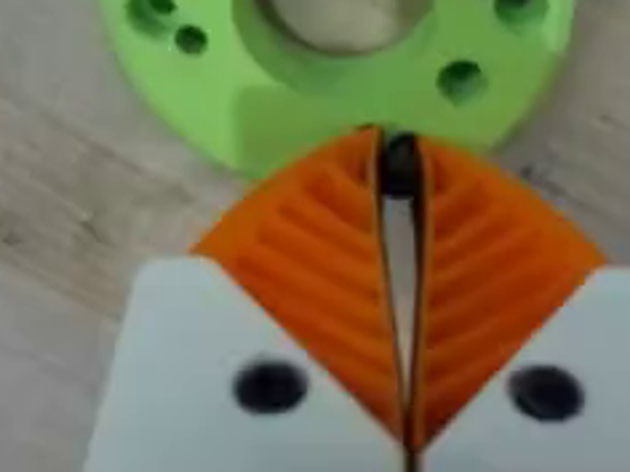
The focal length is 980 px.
Report the depth difference of the spot at pixel 86,340 with respect to the spot at pixel 17,28. [centimeters]
Answer: 4.9 centimeters
Measure the spot at pixel 86,340 to the spot at pixel 273,89, straight line. [centimeters]
Answer: 9.8 centimeters
The spot at pixel 278,20 is how far from the camera? [centimeters]
Answer: 19.6 centimeters
Depth check: which is nearer the camera, the spot at pixel 273,89 or the spot at pixel 92,249?
Answer: the spot at pixel 273,89
What's the depth to the spot at pixel 116,182? [centimeters]
Answer: 23.1 centimeters
